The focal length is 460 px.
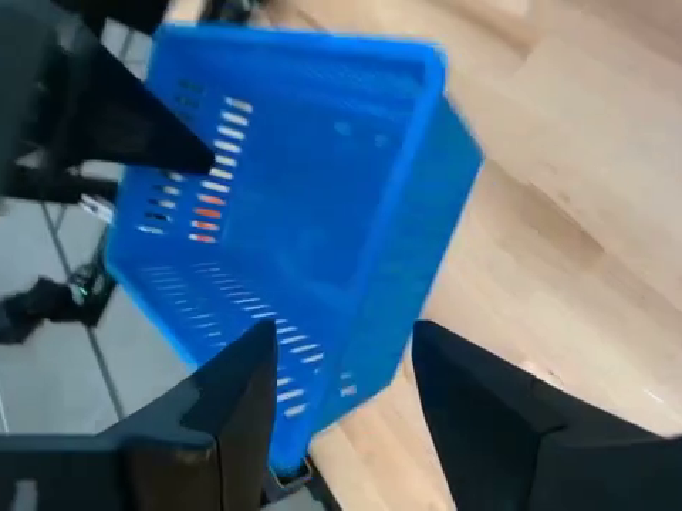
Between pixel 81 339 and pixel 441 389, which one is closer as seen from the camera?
pixel 441 389

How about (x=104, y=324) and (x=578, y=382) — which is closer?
(x=578, y=382)

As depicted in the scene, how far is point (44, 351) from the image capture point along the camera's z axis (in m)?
2.88

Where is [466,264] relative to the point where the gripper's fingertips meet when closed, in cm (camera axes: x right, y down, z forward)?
(10.0, -1.2, 27.6)

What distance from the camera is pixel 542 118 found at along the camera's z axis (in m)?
0.35

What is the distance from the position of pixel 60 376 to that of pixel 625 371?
315.1cm

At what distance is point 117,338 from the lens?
7.555 feet

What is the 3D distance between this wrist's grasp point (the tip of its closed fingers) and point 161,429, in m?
0.06

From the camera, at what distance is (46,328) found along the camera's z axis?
9.434ft

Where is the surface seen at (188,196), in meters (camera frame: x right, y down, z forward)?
(-0.080, -0.031, 0.234)

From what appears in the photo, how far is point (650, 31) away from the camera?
316 millimetres

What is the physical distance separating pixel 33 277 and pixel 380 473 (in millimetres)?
3366

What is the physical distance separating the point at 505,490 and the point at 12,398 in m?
4.15

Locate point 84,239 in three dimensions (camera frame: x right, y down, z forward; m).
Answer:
(-1.489, -0.095, 2.559)

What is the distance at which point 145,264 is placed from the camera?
0.23 meters

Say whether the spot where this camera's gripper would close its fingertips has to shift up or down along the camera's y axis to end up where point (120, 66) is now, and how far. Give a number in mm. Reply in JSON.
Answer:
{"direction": "up", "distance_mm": 94}

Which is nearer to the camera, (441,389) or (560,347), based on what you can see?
(441,389)

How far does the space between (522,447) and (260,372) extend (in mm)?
42

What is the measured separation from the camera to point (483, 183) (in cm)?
38.0

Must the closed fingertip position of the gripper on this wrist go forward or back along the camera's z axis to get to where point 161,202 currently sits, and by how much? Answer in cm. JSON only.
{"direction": "forward", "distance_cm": 11.7}

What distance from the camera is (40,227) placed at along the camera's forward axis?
116.23 inches

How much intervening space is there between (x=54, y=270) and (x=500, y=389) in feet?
10.73

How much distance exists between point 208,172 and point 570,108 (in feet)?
0.88

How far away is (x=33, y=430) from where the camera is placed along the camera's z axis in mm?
2944

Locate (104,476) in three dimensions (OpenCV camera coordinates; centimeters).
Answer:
(-1.8, 1.7, 3.3)

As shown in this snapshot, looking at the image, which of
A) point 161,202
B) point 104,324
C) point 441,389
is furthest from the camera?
point 104,324

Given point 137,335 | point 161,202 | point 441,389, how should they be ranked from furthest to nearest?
point 137,335, point 161,202, point 441,389
